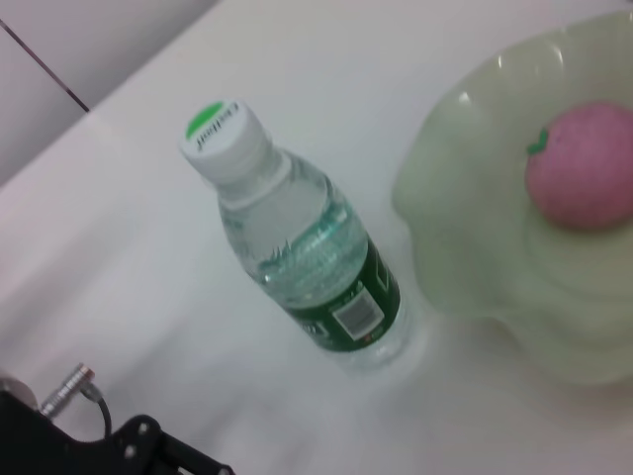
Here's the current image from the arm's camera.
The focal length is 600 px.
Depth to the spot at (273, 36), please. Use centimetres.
57.7 cm
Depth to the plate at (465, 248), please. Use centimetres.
33.5 cm
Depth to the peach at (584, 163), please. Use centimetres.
30.2 cm
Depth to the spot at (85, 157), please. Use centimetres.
59.2 cm
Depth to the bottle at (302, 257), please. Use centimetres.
26.5 cm
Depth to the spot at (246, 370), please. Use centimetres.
37.9 cm
